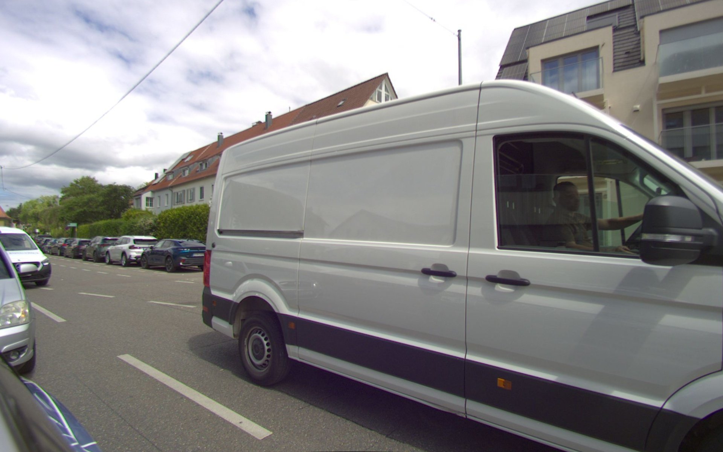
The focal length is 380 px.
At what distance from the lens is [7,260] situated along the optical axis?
436cm

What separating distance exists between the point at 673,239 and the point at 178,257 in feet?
56.6

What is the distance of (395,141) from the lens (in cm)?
286

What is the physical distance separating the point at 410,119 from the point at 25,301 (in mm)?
4357

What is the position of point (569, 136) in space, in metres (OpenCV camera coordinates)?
(1.20, -0.48, 2.11)

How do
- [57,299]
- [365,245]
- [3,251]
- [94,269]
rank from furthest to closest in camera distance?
[94,269] → [57,299] → [3,251] → [365,245]

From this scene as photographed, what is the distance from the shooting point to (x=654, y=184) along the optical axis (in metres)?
1.86

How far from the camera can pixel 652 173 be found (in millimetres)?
1882

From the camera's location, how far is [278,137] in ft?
12.4

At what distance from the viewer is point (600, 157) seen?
6.61ft

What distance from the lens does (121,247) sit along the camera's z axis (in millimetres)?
20038

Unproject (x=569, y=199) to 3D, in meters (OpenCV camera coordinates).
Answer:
(1.20, -0.14, 2.10)

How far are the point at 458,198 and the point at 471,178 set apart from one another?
0.50 feet

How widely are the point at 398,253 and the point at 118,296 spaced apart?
375 inches

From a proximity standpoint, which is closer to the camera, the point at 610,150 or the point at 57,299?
the point at 610,150

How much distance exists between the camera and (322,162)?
11.0ft

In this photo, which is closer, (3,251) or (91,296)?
(3,251)

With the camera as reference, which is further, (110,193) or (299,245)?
(110,193)

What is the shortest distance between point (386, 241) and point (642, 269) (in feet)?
4.97

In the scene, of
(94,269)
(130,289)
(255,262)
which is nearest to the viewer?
(255,262)

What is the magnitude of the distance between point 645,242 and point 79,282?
1555 cm

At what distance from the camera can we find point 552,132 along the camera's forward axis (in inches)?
90.2

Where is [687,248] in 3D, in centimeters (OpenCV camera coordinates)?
(154, 11, 174)
